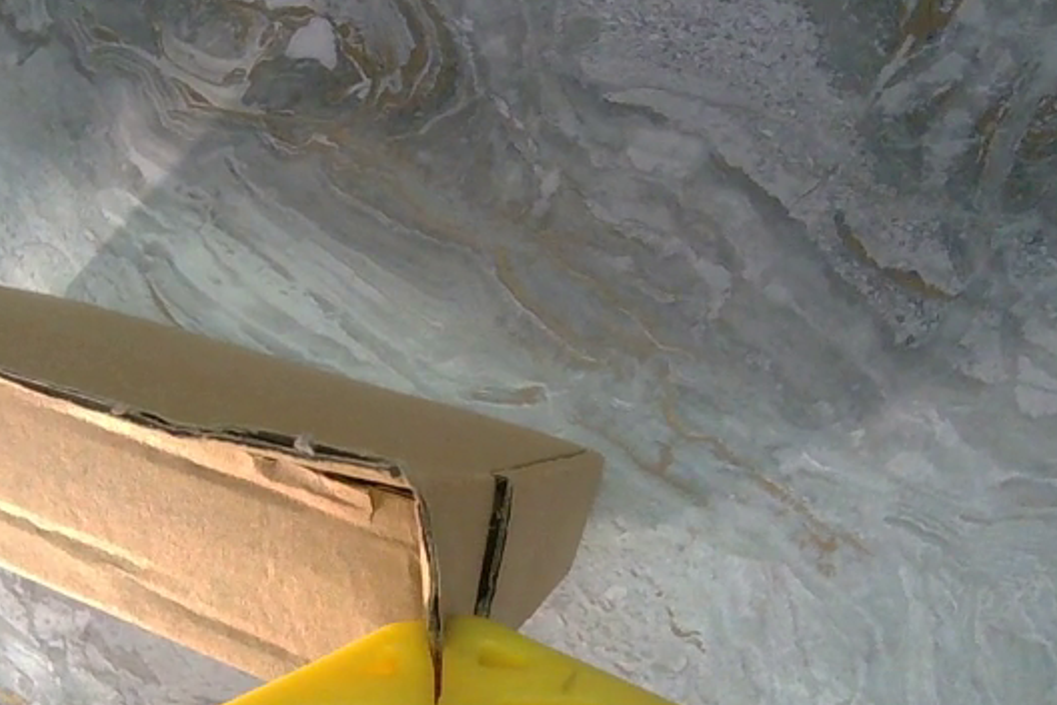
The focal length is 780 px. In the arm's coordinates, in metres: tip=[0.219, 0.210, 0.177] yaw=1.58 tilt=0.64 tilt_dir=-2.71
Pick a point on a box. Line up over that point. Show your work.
Box: at (87, 467)
Where the gripper would land: (584, 542)
Error right in the picture ≈ -0.051 m
Error up in the picture ≈ 0.024 m
Picture right, in the arm's axes = (cos(yaw), sin(yaw)) = (cos(1.58), sin(1.58)) = (-0.009, 1.000)
Picture up, in the arm's axes = (-sin(yaw), cos(yaw)) = (-1.000, -0.009)
Move = error right × picture right + error up × picture up = -0.051 × (-0.009, 1.000) + 0.024 × (-1.000, -0.009) = (-0.024, -0.051) m
New position = tip + move = (0.219, 0.210) + (-0.024, -0.051) = (0.195, 0.159) m
Length of the move = √((-0.024)² + (-0.051)²) = 0.056 m
Lined up already (within 0.02 m)? 0.056 ≥ 0.02, so no
